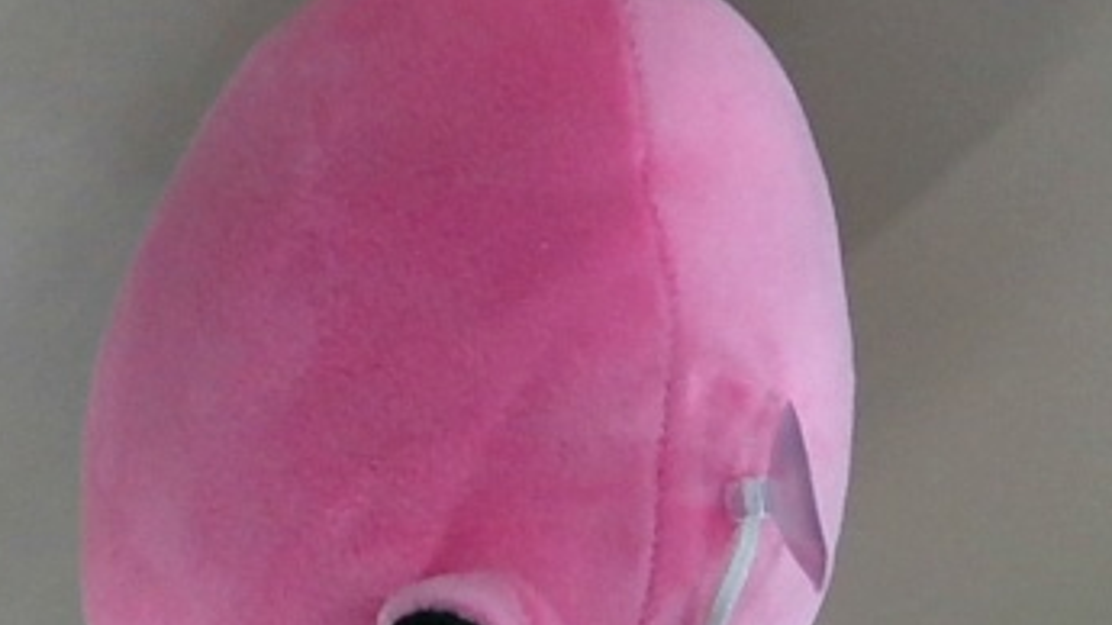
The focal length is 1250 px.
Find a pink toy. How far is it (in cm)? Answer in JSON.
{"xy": [478, 343], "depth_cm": 16.4}
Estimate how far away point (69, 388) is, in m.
0.363
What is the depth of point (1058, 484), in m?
0.399
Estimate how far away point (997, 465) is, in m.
0.394
